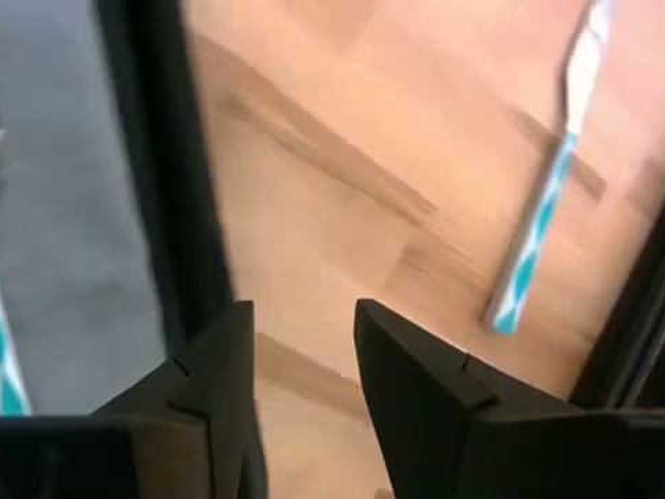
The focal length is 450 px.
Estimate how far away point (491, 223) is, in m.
0.247
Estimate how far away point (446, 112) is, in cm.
23.5
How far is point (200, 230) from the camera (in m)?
0.187
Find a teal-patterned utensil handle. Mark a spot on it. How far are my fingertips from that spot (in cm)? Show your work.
Where the fingertips would meet: pixel (317, 326), depth: about 10.9 cm
Teal-patterned utensil handle: pixel (510, 298), depth: about 24.5 cm
Ahead = object depth - fingertip depth = 24.5 - 10.9 = 13.6 cm
Right of the fingertips: about 11.9 cm
Down from the fingertips: about 0.9 cm
Straight-line distance = sqrt(ahead^2 + right^2 + down^2) = sqrt(13.6^2 + 11.9^2 + 0.9^2) = 18.1 cm
